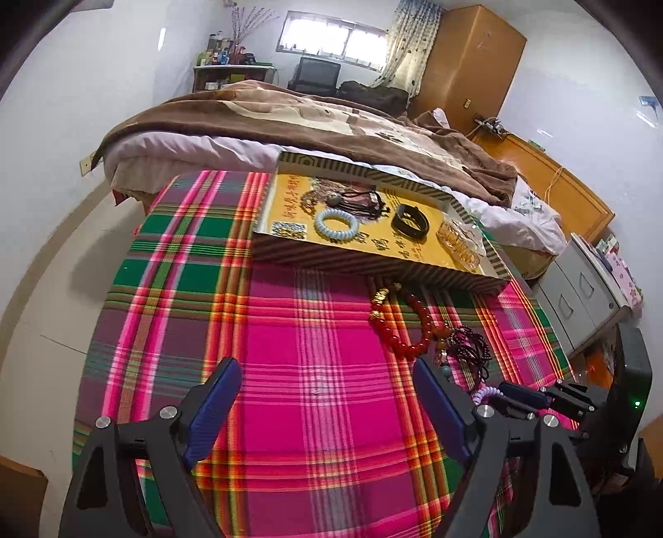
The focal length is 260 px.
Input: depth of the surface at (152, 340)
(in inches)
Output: 6.2 inches or so.
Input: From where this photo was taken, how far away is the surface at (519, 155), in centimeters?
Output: Looks like 127.8 centimeters.
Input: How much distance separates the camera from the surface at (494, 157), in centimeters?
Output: The depth is 152.1 centimeters.
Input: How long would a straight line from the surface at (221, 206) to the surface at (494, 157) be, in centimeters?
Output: Around 214.0 centimeters.
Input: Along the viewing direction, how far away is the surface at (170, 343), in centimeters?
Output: Maybe 16.1 centimeters.
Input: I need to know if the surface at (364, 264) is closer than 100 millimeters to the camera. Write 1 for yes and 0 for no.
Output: 0
